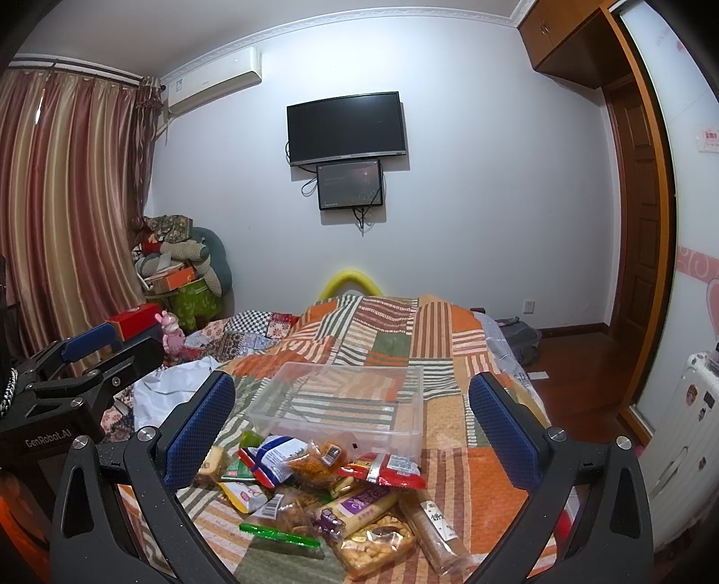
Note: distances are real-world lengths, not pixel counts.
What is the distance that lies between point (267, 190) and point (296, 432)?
173.4 centimetres

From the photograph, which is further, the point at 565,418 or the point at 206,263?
the point at 206,263

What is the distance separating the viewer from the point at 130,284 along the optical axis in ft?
4.89

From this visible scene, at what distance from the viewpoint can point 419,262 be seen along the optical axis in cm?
174.5

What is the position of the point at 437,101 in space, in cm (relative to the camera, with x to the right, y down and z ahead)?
(54.8, -126.6, 139.7)

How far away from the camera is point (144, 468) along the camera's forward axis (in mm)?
47

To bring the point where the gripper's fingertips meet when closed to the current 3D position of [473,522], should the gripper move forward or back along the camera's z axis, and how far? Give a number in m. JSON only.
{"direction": "forward", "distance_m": 0.089}

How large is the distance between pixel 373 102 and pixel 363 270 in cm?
110.5

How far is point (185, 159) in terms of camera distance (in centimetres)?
173.6

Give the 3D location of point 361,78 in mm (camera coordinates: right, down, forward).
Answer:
(68, -1448, 1414)

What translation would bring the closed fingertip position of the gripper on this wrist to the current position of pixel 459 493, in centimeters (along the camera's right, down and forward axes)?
(13.5, 20.9, 13.8)

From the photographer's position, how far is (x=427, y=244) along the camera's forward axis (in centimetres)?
170.2

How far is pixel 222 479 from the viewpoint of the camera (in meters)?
0.28

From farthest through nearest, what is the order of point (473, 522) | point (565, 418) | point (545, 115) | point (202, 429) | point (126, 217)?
point (126, 217), point (545, 115), point (565, 418), point (473, 522), point (202, 429)

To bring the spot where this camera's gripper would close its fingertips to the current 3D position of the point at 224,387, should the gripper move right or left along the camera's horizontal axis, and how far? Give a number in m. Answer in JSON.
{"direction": "left", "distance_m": 0.051}

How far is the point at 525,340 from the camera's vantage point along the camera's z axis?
1455mm

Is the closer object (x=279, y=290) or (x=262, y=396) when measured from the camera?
(x=262, y=396)

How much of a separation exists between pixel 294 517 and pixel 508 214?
6.183ft

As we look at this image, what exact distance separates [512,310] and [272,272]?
173.1 cm

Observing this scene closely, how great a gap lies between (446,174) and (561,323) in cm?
142.6

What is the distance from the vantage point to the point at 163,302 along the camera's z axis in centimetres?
154.8

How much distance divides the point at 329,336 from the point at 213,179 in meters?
1.69

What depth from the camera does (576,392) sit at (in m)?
1.13

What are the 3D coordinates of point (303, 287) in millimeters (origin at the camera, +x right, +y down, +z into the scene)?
(-336, -74, 1909)

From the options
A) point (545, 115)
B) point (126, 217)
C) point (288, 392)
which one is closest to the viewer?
point (288, 392)

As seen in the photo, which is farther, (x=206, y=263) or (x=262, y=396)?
(x=206, y=263)

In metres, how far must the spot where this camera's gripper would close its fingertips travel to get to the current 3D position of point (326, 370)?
0.40
